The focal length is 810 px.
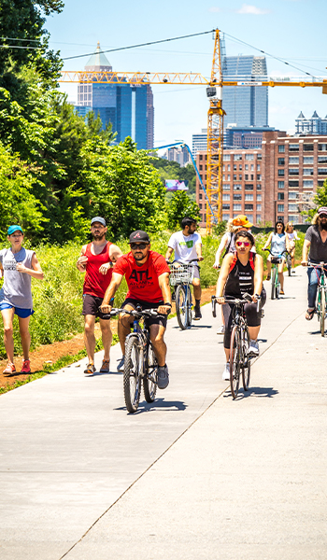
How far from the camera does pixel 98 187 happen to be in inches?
1577

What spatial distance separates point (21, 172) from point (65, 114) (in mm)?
17357

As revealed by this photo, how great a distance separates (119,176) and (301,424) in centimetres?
3288

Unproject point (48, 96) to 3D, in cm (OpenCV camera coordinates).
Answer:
(-542, -862, 3825)

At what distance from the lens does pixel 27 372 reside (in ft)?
32.9

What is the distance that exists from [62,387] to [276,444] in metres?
3.25

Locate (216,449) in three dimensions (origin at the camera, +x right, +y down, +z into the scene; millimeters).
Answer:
(409, 1314, 6309)

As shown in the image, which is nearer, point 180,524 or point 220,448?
point 180,524

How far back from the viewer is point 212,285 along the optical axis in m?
25.0

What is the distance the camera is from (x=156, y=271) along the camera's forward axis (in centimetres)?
794

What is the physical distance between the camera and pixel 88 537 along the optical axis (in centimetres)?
443

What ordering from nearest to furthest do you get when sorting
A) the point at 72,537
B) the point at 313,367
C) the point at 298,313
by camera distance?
the point at 72,537, the point at 313,367, the point at 298,313

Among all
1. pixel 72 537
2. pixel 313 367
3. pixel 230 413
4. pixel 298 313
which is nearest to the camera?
pixel 72 537

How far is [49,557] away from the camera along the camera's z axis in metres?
4.15

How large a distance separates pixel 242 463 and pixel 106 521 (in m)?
1.51

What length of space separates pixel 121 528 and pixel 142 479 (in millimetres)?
955

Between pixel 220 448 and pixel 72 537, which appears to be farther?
pixel 220 448

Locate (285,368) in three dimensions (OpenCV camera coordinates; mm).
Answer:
(1551, 1123, 10359)

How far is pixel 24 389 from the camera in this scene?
889cm

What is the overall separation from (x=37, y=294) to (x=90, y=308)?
4.73 meters

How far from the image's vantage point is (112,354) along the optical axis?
11438 mm

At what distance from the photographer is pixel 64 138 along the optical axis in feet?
142

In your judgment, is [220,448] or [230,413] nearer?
[220,448]
